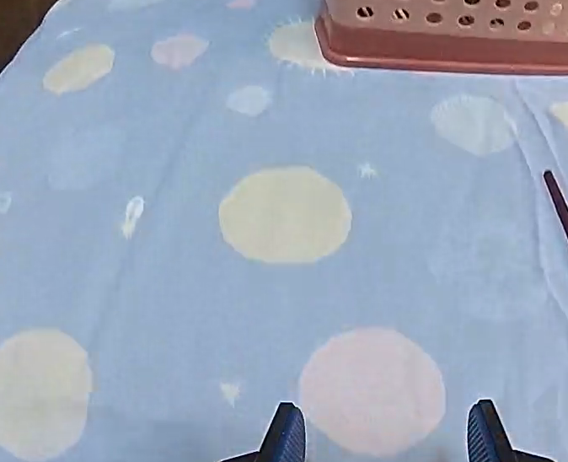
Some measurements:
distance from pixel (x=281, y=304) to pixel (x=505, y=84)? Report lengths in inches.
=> 8 inches
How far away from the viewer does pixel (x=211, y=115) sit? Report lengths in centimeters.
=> 25 centimeters
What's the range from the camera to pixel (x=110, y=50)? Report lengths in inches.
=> 12 inches
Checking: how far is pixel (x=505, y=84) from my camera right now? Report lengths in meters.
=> 0.27 meters
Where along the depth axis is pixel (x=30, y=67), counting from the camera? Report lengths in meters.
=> 0.30 meters
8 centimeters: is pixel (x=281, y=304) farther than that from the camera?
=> yes
